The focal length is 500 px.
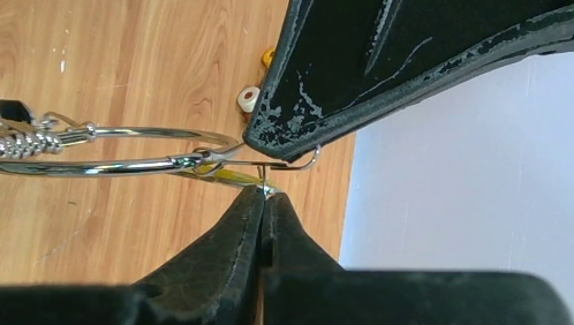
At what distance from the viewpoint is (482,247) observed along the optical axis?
2.213 ft

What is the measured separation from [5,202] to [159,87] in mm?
161

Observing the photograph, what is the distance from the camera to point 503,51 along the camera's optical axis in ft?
0.367

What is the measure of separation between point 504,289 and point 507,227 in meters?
0.688

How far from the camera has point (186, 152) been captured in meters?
0.480

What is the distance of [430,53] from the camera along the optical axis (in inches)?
4.63

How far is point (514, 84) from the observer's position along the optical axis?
674mm

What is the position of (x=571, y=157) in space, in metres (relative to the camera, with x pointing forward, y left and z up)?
(0.628, -0.362, 0.007)

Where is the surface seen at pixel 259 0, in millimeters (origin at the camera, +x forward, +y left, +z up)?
(549, 31, 183)

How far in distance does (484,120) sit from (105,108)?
0.515m

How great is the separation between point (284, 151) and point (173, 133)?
1.103 feet

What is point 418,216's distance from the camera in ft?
2.381

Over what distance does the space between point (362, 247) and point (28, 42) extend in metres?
0.562

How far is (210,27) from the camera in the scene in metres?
0.489

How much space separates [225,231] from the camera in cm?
11.0

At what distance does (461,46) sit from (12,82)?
0.321 meters

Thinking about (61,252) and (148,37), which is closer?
(61,252)

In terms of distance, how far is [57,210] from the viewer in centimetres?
37.5

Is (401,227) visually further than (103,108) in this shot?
Yes

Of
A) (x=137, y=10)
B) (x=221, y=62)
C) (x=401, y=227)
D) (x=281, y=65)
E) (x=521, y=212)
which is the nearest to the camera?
(x=281, y=65)

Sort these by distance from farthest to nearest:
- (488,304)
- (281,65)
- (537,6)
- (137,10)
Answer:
(137,10) > (281,65) > (537,6) > (488,304)

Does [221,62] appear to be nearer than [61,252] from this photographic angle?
No

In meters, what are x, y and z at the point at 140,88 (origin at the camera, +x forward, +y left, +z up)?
(0.426, 0.128, 0.065)
